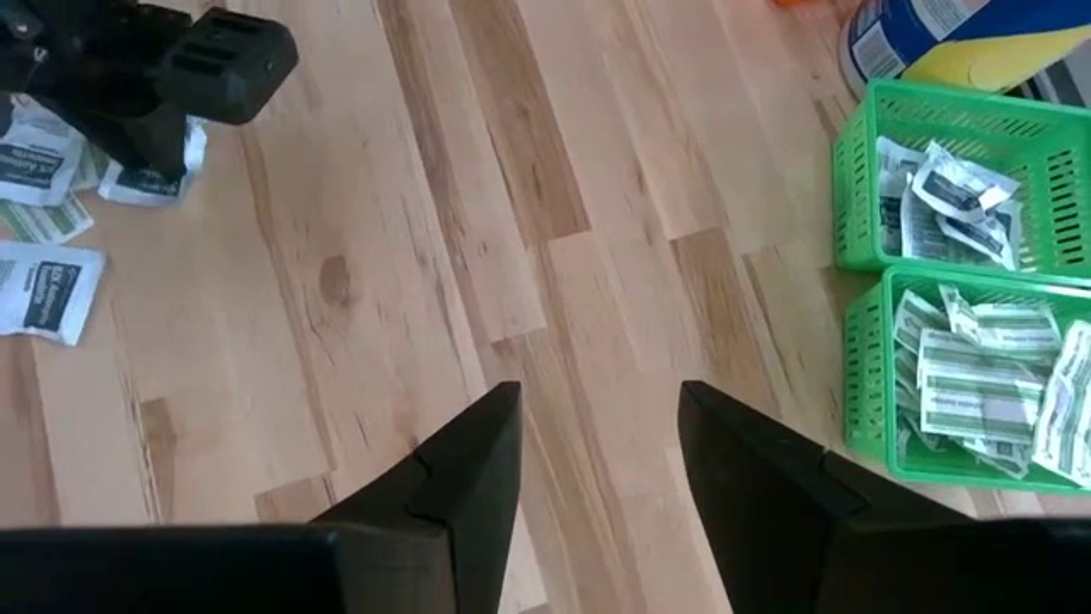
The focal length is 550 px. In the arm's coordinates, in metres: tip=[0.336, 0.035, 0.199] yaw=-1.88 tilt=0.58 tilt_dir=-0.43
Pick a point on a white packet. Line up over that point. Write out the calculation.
White packet: pixel (51, 273)
Spot straight below the gripper: (544, 416)
Offset right in the picture ≈ -0.263 m
Offset up in the picture ≈ 0.073 m
Picture right, in the arm's axes = (cos(yaw), sin(yaw)) = (cos(-1.88), sin(-1.88)) = (-0.304, -0.953)
Picture up, in the arm's axes = (-sin(yaw), cos(yaw)) = (0.953, -0.304)
Move = offset right · picture right + offset up · picture up = -0.263 · (-0.304, -0.953) + 0.073 · (0.953, -0.304) = (0.150, 0.228) m
New position = tip + move = (0.336, 0.035) + (0.150, 0.228) = (0.486, 0.263) m
Length of the move = √(0.150² + 0.228²) = 0.273 m
Lined up before moving (within 0.02 m)? 0.273 ≥ 0.02, so no
